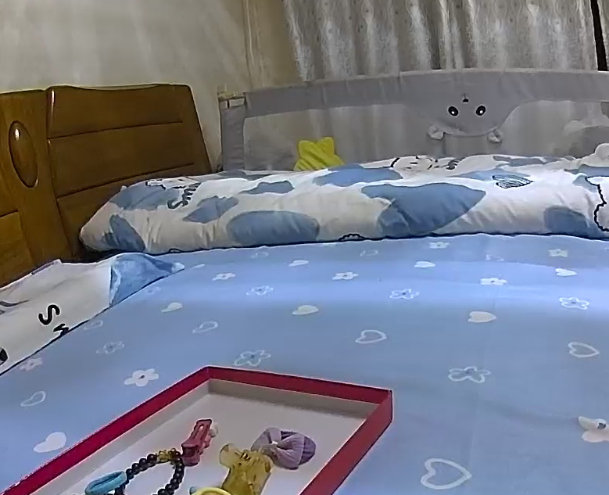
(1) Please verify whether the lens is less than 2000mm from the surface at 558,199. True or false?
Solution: true
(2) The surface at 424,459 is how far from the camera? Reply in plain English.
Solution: Looks like 322mm.
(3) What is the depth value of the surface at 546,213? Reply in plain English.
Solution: The camera is 979mm from the surface at 546,213.
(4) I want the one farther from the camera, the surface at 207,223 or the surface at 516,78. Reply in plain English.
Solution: I think the surface at 516,78.
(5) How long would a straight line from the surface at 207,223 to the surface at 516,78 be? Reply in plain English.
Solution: That's roughly 1141mm.
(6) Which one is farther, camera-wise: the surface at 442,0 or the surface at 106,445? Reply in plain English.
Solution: The surface at 442,0 is further away.
